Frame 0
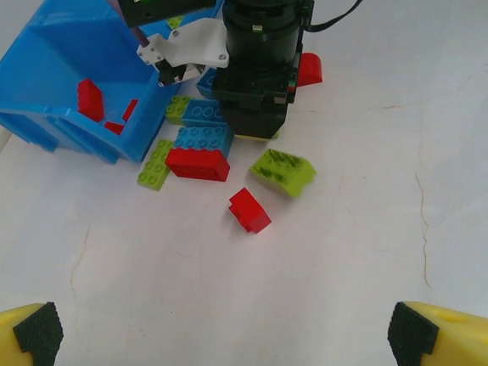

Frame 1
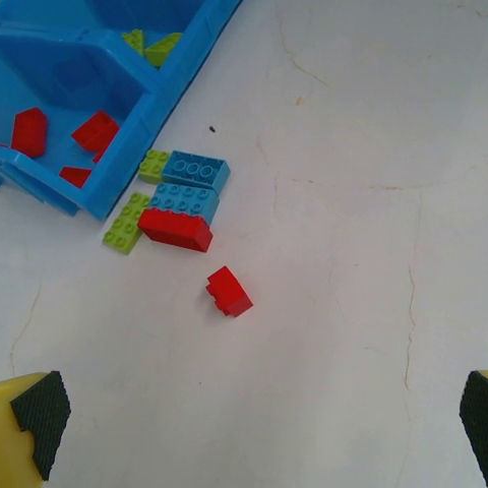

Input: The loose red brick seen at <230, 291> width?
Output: 0.026m
